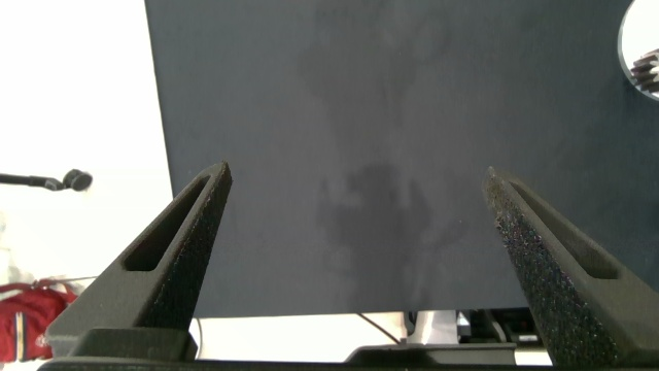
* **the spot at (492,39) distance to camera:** 0.354 metres
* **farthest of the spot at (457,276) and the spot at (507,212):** the spot at (457,276)
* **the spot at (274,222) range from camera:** 0.414 metres
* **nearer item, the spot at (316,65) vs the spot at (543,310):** the spot at (543,310)
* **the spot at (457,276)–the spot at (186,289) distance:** 0.365 metres
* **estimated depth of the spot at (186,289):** 0.085 metres
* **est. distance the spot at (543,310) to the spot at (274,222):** 0.347 metres
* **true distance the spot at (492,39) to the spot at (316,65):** 0.192 metres
